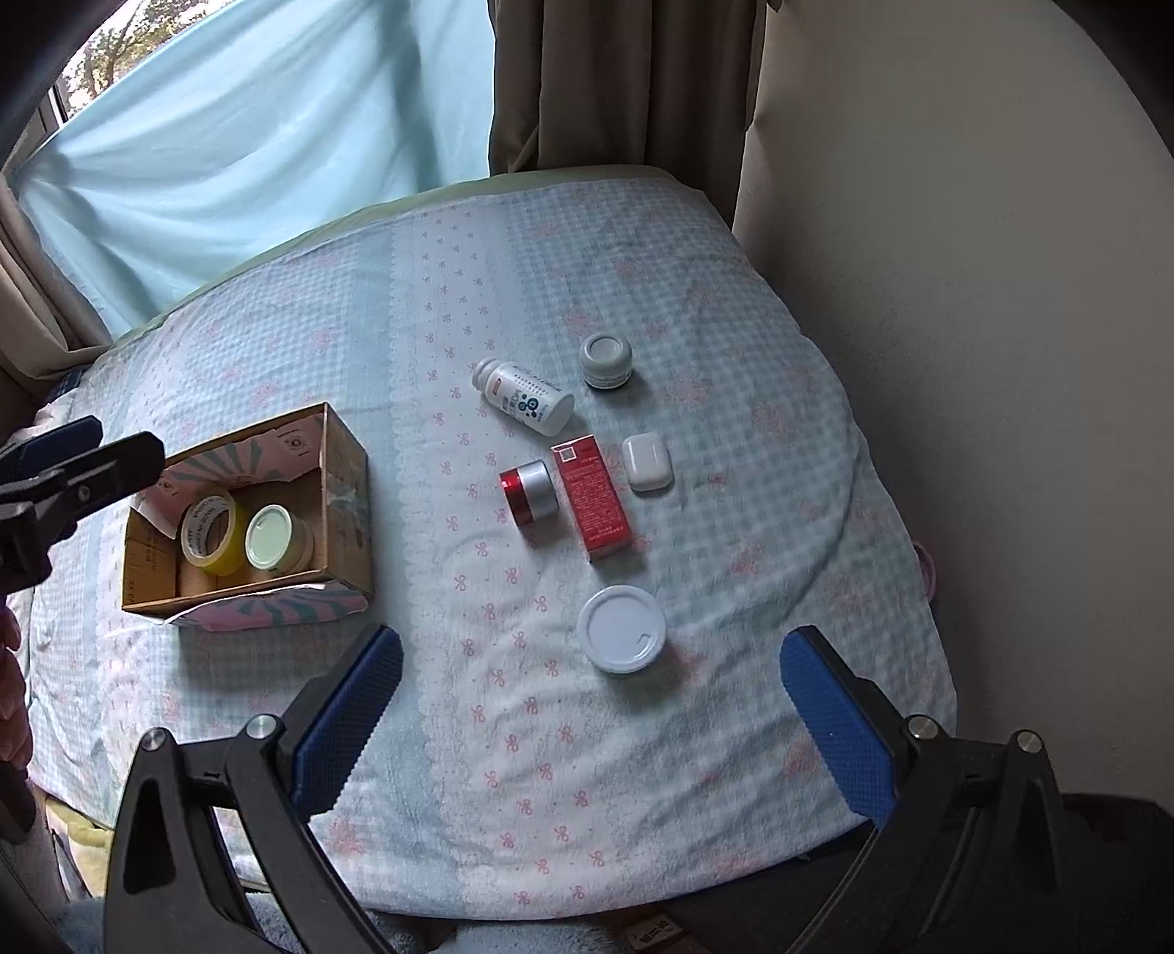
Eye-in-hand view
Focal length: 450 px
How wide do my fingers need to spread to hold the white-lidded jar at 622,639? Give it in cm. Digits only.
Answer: 6.8
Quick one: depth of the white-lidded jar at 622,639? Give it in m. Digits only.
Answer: 0.328
